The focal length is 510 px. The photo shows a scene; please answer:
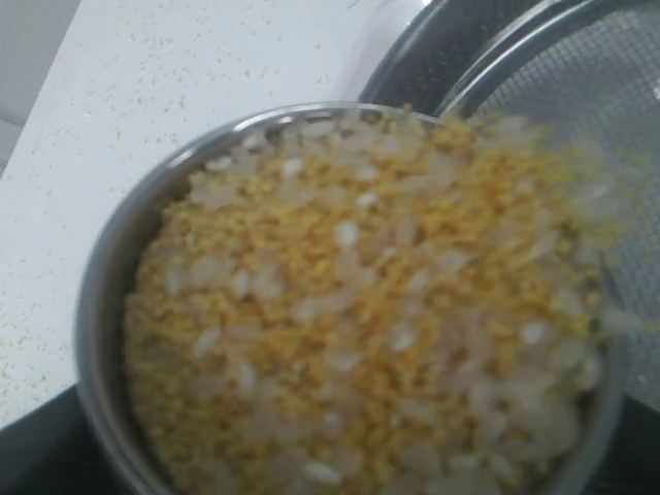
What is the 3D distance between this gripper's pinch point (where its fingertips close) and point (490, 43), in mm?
117

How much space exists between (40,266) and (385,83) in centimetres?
26.6

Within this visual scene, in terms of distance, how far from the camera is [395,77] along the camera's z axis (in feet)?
0.55

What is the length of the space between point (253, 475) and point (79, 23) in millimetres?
420

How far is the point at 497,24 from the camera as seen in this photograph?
166 mm

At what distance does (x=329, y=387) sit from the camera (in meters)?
0.07

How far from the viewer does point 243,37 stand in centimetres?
28.5

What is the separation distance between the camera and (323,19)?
25.7cm

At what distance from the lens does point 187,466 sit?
0.212 ft

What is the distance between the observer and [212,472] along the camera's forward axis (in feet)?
0.20

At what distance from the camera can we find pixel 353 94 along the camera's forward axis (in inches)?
9.09

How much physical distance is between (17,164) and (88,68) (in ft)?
0.29

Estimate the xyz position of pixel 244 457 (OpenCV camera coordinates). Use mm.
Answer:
(-11, 29, 65)

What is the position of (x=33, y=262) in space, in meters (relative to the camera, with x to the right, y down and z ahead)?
(-0.190, 0.024, 0.330)

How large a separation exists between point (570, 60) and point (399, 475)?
156 millimetres

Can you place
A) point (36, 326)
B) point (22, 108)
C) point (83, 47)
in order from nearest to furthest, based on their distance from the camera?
point (36, 326)
point (83, 47)
point (22, 108)

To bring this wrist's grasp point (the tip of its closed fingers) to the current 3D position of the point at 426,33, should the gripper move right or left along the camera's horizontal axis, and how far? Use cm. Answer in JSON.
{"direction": "right", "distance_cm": 2.9}

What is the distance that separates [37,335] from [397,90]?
0.26 metres

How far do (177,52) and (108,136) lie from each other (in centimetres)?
7.1

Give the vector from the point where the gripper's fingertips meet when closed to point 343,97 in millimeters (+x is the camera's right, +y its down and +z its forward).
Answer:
(6, -90, 114)

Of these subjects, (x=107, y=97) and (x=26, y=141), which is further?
(x=26, y=141)

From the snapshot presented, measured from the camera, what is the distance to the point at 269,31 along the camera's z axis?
0.904 ft

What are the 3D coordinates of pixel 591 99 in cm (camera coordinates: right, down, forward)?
(8.7, -4.1, 16.9)

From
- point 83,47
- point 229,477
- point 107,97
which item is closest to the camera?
point 229,477

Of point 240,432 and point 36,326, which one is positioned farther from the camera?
point 36,326

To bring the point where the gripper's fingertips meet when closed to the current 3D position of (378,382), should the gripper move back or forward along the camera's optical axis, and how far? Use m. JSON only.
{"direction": "back", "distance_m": 0.054}

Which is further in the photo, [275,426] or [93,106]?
[93,106]
